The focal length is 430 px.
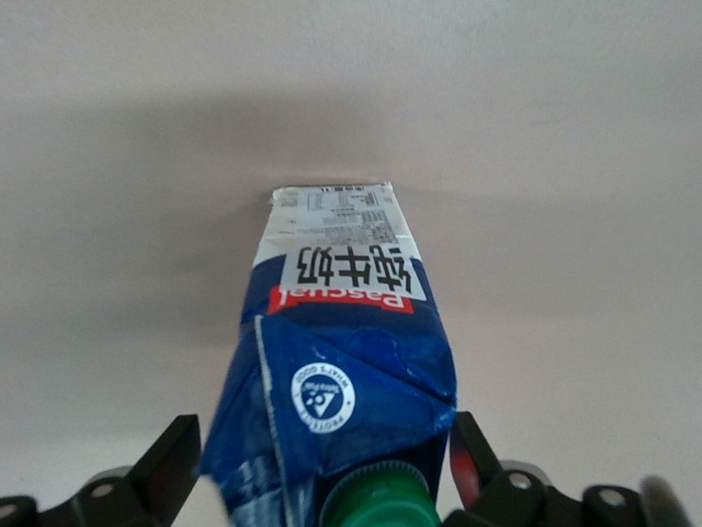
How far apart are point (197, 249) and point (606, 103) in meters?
0.261

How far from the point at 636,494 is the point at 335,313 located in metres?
0.083

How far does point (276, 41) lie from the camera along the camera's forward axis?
22.2cm

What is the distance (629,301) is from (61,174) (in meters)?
0.383

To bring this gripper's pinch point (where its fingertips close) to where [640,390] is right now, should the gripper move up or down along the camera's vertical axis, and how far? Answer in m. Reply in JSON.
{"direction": "down", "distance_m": 0.042}

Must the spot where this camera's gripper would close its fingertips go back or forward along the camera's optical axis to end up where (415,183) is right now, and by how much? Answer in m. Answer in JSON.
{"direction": "forward", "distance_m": 0.096}

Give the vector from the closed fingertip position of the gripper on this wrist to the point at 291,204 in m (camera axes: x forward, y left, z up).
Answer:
(0.061, 0.022, 0.092)

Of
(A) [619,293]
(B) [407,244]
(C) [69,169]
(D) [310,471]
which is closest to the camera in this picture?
(D) [310,471]

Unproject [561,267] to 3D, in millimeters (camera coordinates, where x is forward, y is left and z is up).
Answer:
(290, -142, -1)

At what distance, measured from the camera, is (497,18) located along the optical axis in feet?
0.730

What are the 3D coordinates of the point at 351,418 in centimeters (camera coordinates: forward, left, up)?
(10.1, 0.1, -3.7)

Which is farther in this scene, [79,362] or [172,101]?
[79,362]

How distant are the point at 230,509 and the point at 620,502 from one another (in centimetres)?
8.7

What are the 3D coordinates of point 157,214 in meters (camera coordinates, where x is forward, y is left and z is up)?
(0.260, 0.121, 0.031)

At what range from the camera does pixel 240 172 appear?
0.251 meters

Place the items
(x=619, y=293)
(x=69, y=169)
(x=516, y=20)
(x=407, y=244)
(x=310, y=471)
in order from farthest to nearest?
1. (x=619, y=293)
2. (x=69, y=169)
3. (x=516, y=20)
4. (x=407, y=244)
5. (x=310, y=471)

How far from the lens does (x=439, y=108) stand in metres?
0.241

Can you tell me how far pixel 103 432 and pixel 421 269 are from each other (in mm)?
314

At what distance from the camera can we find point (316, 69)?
0.752 feet

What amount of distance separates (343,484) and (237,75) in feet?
0.693

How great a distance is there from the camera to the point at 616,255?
28.8 cm

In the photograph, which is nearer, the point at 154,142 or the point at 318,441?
the point at 318,441

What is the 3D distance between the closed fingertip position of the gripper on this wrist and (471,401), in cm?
21.0

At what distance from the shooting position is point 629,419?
14.08 inches

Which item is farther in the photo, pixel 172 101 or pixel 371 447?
pixel 172 101

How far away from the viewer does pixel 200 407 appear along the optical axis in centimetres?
32.8

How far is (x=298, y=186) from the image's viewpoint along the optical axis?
0.842 feet
